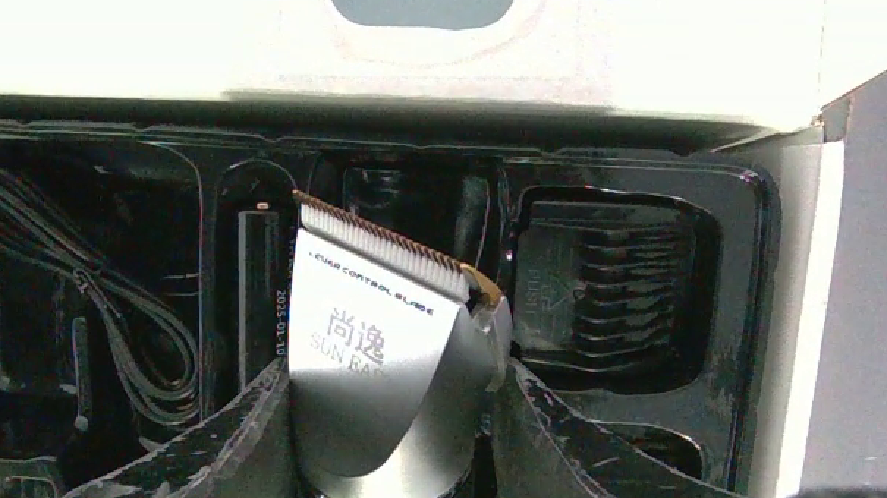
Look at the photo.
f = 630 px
Is the white box at 795,308 on the left or right of the gripper as seen in the photo? -> Right.
Along the gripper's forward direction, how far do the fingertips have left to the white box at 795,308 in cm? -> Around 1 cm.
Forward gap along the tool axis between gripper tips and the comb attachment at 610,289 in cm? -> Around 2 cm.
For alignment with the comb attachment at 610,289, is a left correction of the hand required? -> No.
